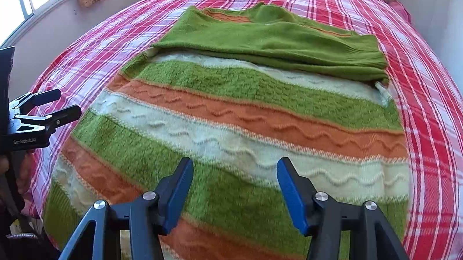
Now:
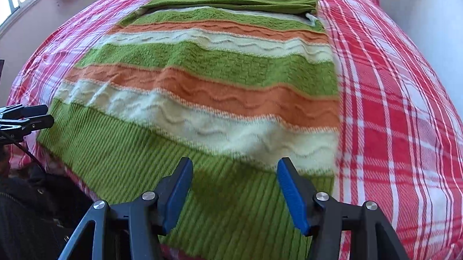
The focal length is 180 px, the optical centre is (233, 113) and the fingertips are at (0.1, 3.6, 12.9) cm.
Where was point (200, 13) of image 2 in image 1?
[235, 79]
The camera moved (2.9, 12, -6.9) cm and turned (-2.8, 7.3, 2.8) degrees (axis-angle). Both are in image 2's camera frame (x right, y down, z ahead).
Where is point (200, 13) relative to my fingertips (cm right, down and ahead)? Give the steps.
Same point in image 1: (235, 79)
Lens distortion: too large to triangulate
Estimated depth ≈ 26.3 cm
Right of the camera ≈ -5.4 cm
Down from the camera ≈ -16.8 cm
Offset = (right, down, depth) - fingertips = (-5.4, -16.8, 26.3) - (0.1, 3.6, 12.9) = (-5.5, -20.4, 13.4) cm
If I closed now, would that point be between the fingertips? no
